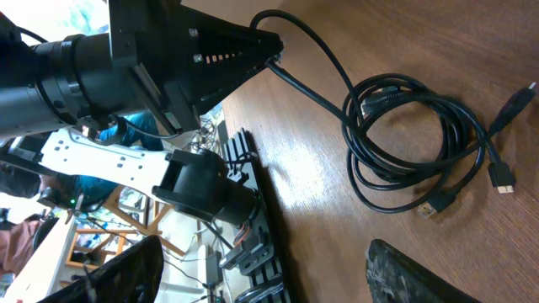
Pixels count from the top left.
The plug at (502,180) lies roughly 25.8 cm from the fingertips.
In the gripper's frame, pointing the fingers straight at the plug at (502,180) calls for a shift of 21.0 cm to the right and 5.4 cm down.
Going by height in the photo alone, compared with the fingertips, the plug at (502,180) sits higher.
